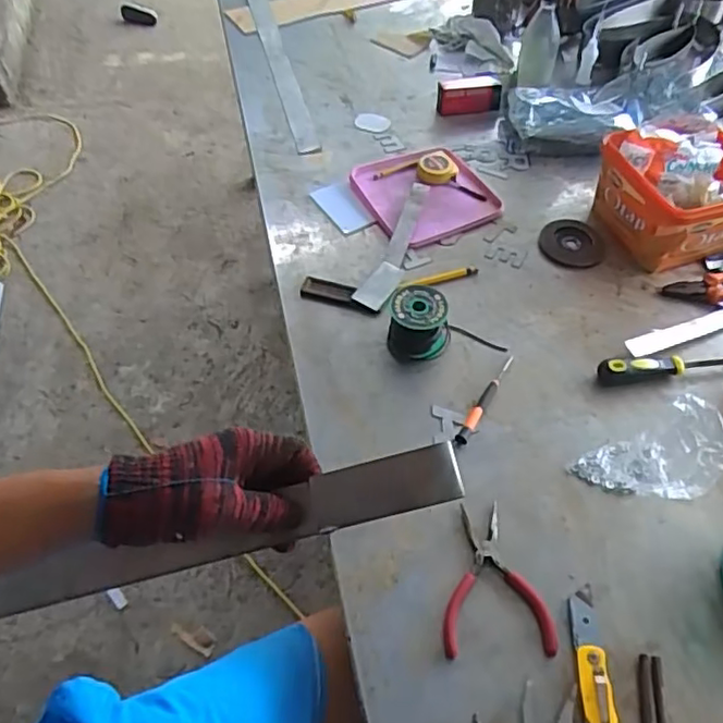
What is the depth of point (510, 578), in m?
0.627
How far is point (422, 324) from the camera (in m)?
0.764
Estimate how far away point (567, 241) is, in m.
0.954
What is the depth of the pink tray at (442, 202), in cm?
99.0
